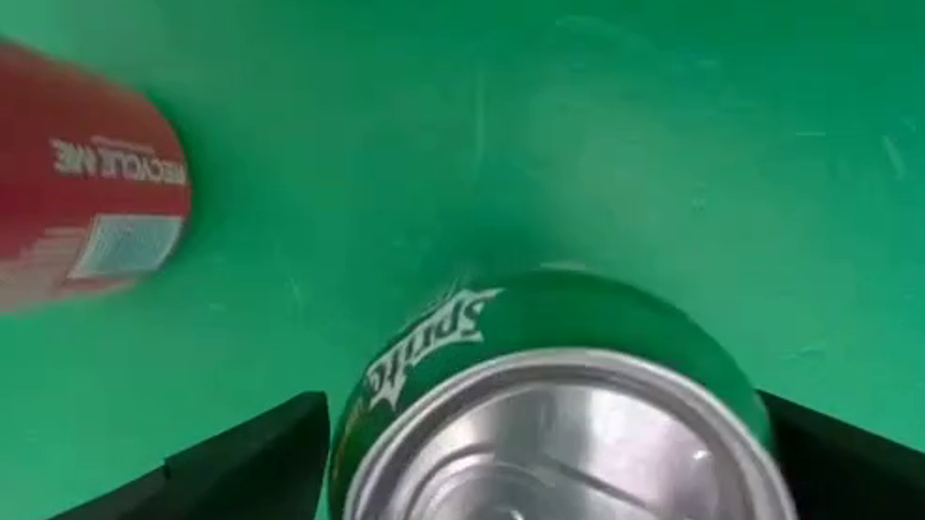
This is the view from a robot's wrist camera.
What do the fingertips have to move, sideways, up/down and forward/back, to reach the red can (mm)? Return JSON. Use signs: + is left and down and forward.
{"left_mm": 96, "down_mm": -38, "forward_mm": 22}

